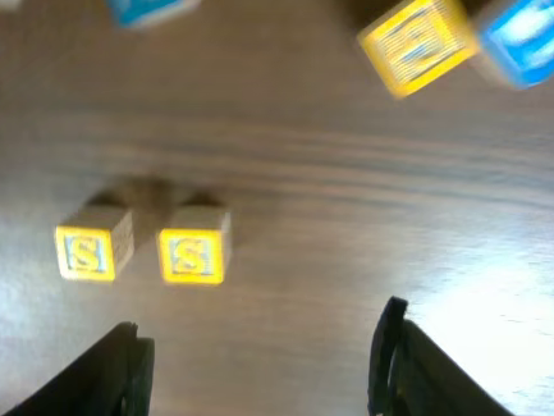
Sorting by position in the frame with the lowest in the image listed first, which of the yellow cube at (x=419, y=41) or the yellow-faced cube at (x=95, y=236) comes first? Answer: the yellow-faced cube
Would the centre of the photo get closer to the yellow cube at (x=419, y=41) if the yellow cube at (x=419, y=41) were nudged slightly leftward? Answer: yes
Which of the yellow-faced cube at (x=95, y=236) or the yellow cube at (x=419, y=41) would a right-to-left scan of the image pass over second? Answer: the yellow-faced cube
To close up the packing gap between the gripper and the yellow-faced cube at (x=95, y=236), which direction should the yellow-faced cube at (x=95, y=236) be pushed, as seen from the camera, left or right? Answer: right
